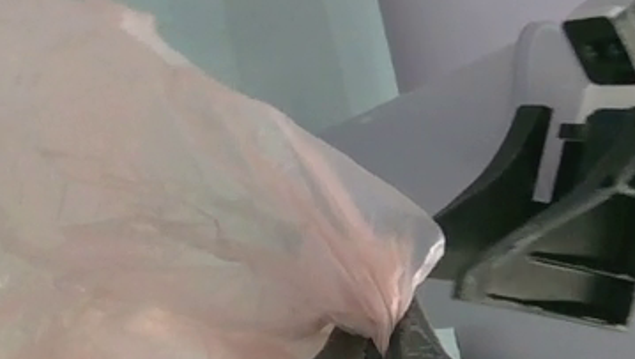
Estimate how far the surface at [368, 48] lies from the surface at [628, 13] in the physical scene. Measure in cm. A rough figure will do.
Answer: 57 centimeters
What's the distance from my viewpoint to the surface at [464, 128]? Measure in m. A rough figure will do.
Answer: 0.55 meters
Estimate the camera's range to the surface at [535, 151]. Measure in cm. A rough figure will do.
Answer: 39 centimeters
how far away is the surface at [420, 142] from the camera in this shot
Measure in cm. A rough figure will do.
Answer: 58 centimeters
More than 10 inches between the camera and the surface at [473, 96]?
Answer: yes
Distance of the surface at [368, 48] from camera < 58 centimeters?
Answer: no
